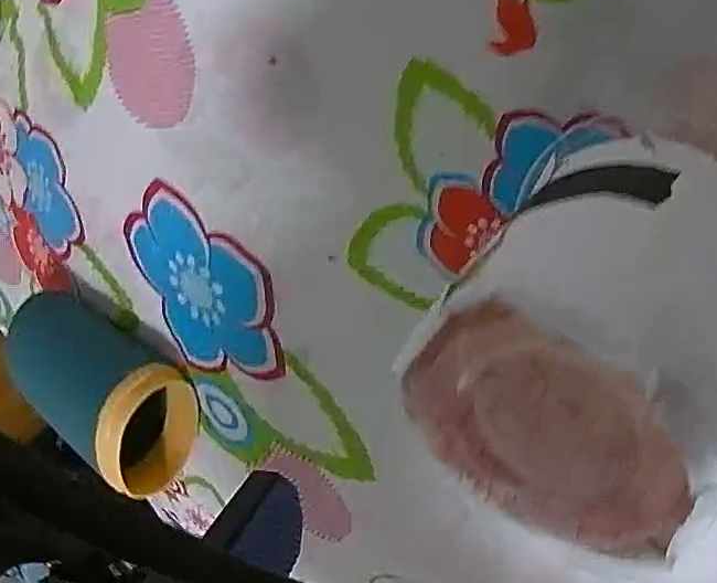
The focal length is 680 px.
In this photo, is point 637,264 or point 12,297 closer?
point 637,264

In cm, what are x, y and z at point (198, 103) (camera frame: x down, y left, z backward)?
(-6.3, 5.8, -22.6)

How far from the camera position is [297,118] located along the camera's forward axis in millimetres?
202

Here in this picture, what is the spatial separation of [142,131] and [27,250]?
0.558ft

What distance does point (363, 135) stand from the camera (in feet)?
0.62

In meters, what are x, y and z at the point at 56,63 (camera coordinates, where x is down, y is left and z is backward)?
(-0.097, 0.141, -0.272)

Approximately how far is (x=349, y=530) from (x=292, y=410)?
0.07 m

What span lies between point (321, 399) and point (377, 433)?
0.03 meters

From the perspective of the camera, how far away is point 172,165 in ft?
0.82

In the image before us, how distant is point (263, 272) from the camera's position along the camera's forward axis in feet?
0.81

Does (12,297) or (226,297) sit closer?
(226,297)

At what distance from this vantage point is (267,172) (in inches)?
8.70

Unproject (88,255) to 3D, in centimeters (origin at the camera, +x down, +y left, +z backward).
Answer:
(-1.7, 13.8, -32.4)

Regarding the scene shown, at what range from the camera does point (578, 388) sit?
0.09 metres

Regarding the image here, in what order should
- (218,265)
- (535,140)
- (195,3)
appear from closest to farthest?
(535,140) < (195,3) < (218,265)

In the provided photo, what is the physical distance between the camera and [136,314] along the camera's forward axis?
319mm

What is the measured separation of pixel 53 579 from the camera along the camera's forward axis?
86.1 cm

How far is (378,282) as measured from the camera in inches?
8.42

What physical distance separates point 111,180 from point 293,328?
10.9cm

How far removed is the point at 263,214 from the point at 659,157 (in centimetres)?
14.1

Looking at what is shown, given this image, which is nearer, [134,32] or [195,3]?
[195,3]

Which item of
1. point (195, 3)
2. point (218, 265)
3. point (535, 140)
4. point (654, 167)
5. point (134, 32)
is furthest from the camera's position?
point (218, 265)

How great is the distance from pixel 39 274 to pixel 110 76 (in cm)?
17.1
